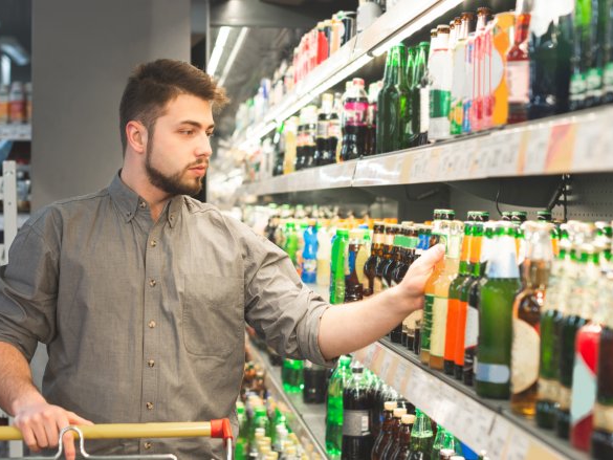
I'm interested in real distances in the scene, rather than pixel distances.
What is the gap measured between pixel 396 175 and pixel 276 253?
0.58 m

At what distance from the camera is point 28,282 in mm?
2452

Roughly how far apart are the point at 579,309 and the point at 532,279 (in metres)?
0.20

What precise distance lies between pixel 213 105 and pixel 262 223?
271 cm

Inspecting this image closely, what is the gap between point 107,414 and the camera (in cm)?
240

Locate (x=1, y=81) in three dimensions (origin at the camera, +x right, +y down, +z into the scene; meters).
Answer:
(-2.54, -1.24, 7.39)

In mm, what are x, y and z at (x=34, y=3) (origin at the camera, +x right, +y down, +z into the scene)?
(-1331, -1106, 4338)

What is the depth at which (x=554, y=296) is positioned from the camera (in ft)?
4.88

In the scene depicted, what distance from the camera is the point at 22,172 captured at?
593 centimetres

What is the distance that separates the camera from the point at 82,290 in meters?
2.45

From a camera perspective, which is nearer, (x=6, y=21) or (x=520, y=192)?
(x=520, y=192)

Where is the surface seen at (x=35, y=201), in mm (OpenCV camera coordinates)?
(-1334, -139, 4366)

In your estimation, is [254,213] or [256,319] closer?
[256,319]

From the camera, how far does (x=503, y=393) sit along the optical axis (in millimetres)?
1668

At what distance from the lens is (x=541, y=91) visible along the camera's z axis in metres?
1.54

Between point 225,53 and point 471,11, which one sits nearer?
point 471,11

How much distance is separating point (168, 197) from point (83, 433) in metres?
0.90

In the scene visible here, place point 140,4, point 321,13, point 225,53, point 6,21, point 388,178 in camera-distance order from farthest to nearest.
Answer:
point 6,21
point 225,53
point 321,13
point 140,4
point 388,178

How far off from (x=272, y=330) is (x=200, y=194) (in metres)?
2.83

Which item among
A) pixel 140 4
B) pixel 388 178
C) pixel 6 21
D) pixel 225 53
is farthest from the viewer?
pixel 6 21

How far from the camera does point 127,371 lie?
2.42 meters

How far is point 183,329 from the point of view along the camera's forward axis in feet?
8.10

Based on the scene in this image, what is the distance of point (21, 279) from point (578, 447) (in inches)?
65.3
